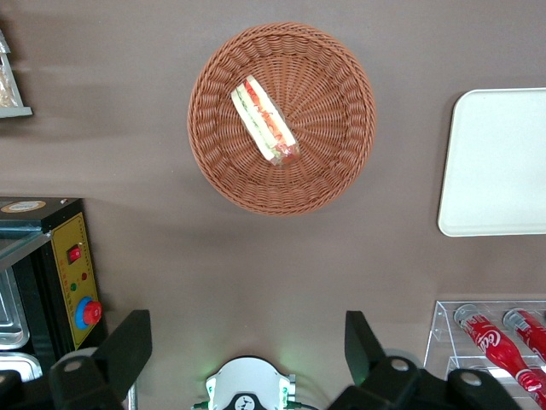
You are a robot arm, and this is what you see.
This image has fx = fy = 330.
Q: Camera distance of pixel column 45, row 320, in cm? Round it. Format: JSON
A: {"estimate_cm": 53}
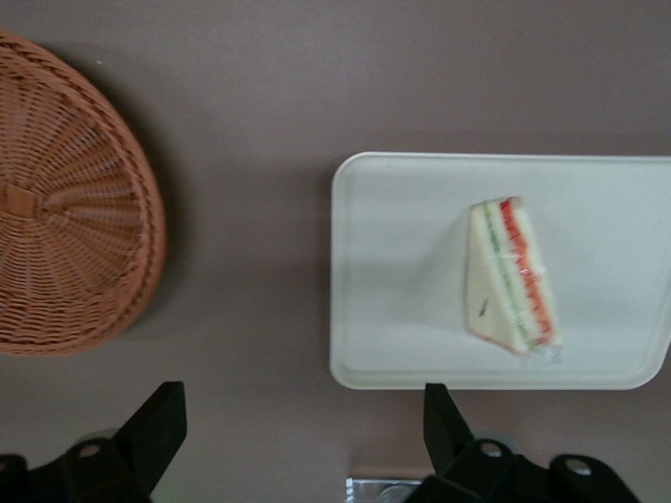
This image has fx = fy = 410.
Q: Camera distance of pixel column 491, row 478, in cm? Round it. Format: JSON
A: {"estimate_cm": 9}
